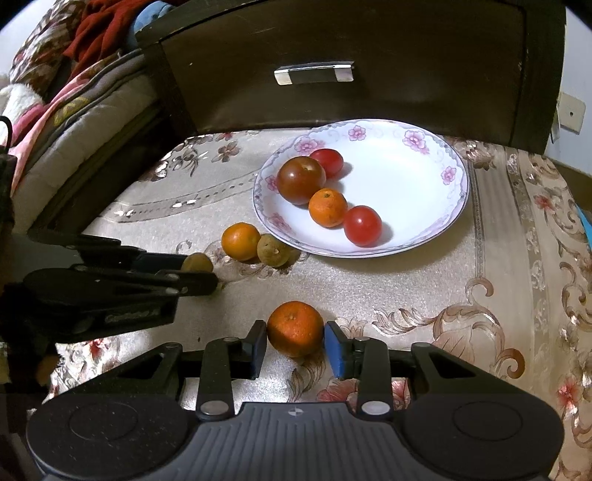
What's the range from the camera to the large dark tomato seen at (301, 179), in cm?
21.1 centimeters
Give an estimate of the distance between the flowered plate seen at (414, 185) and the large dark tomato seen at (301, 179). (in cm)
9.9 centimeters
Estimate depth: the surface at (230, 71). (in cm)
28.4 centimeters
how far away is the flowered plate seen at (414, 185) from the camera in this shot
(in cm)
21.8 centimeters
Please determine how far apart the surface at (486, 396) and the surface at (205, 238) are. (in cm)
25.1 centimeters
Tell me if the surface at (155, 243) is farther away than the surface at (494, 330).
yes
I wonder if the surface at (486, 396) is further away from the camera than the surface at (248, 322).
no
